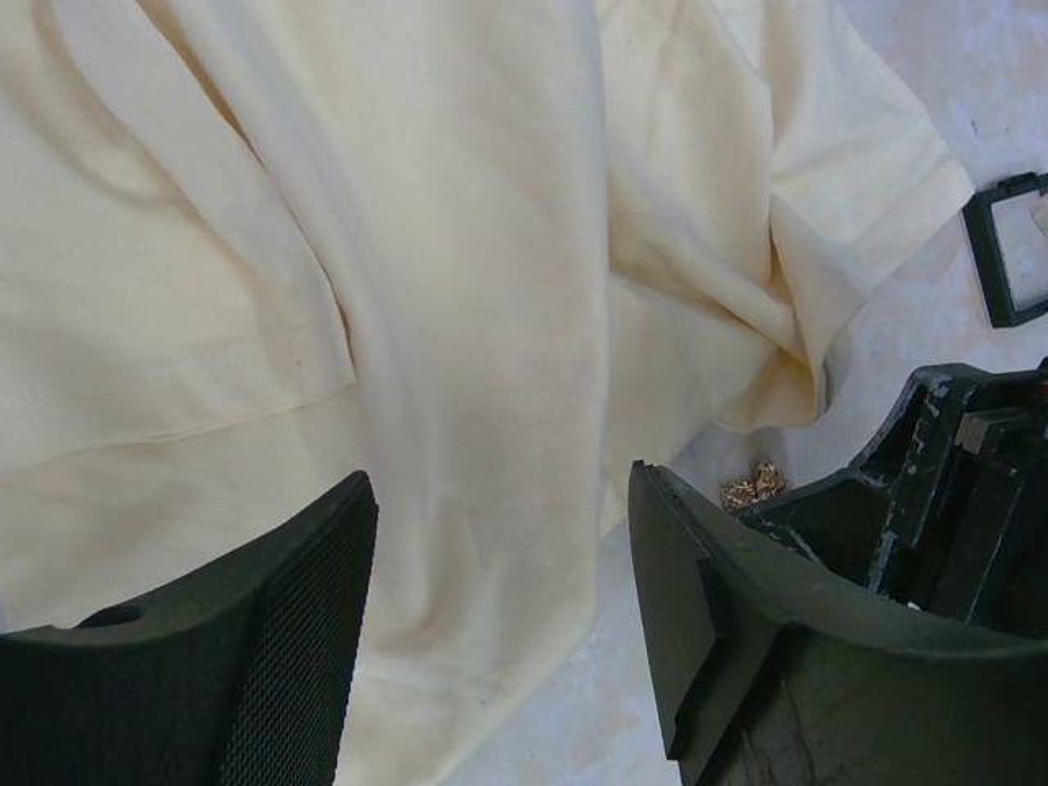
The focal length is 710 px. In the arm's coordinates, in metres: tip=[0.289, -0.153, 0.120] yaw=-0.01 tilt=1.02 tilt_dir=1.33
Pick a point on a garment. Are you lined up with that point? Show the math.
Garment: at (459, 246)
Where the gripper would land, going straight down: (423, 480)
Offset right in the image ≈ 0.011 m
Offset up in the image ≈ 0.076 m
Image right, in the arm's axes = (cos(yaw), sin(yaw)) = (cos(-0.01), sin(-0.01)) = (1.000, -0.010)
Image up, in the arm's axes = (-sin(yaw), cos(yaw)) = (0.010, 1.000)
Move = offset right × image right + offset up × image up = 0.011 × (1.000, -0.010) + 0.076 × (0.010, 1.000) = (0.012, 0.076) m
New position = tip + move = (0.289, -0.153) + (0.012, 0.076) = (0.301, -0.077) m
Length of the move = √(0.012² + 0.076²) = 0.077 m
Lined up (within 0.02 m)? 0.077 ≥ 0.02, so no
